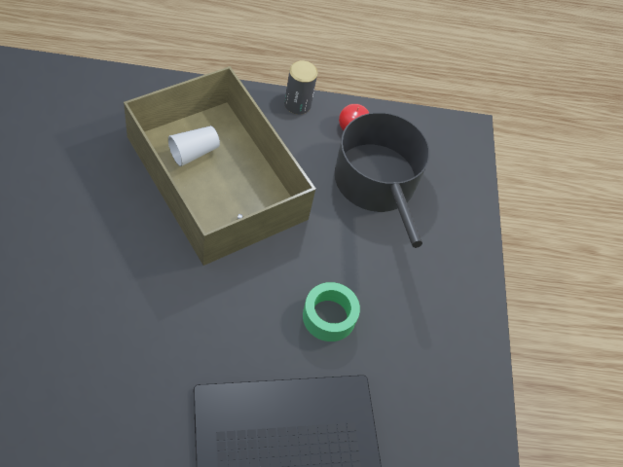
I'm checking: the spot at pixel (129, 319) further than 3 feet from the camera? yes
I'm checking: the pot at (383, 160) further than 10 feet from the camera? no
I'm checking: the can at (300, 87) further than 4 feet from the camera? yes
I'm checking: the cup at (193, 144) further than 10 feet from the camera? no
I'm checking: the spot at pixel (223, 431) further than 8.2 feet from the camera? no
